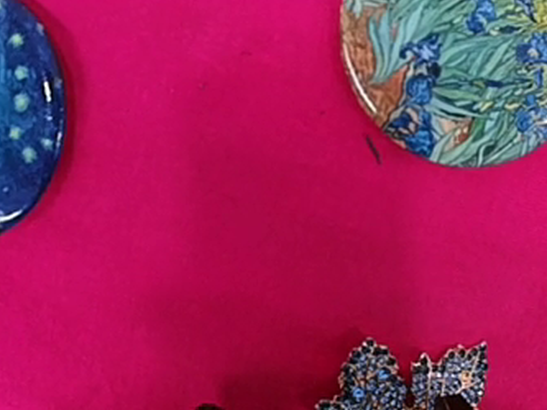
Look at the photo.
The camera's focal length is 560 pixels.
From the camera, how far is the spot at pixel (x=395, y=389)? Give it in centimetres. 10.6
How far does the spot at pixel (x=370, y=245) lie from the point of view of this shot? Give it in centimetres. 9.9
Tell me the distance from the viewpoint to the spot at pixel (x=138, y=145). Give it in centimetres. 9.3
Judging from the image, how far is the spot at pixel (x=12, y=76) from the spot at pixel (x=138, y=145)? Give it in centimetres. 2.5
What's the depth to the spot at pixel (x=284, y=359)? Give it in centimetres. 10.4
Please report the distance between the lens and the spot at pixel (x=12, y=76). Give it in centimetres. 8.6
Depth estimate for the spot at pixel (x=170, y=133), please. Give it in centimetres. 9.3
